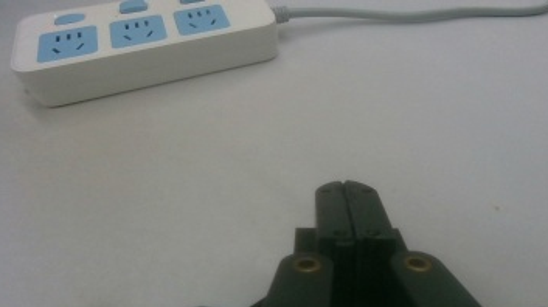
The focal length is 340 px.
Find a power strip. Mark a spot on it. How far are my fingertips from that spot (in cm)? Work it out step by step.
Where the fingertips would meet: pixel (339, 205), depth ≈ 11.2 cm
Power strip: pixel (104, 50), depth ≈ 21.0 cm
Forward = object depth - fingertip depth = 21.0 - 11.2 = 9.8 cm
Right of the fingertips ≈ -13.9 cm
Down from the fingertips ≈ -9.1 cm
Total distance = sqrt(forward^2 + right^2 + down^2) = sqrt(9.8^2 + (-13.9)^2 + (-9.1)^2) = 19.3 cm
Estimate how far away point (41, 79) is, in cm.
20.2
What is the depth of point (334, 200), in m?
0.105
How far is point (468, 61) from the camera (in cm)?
26.1
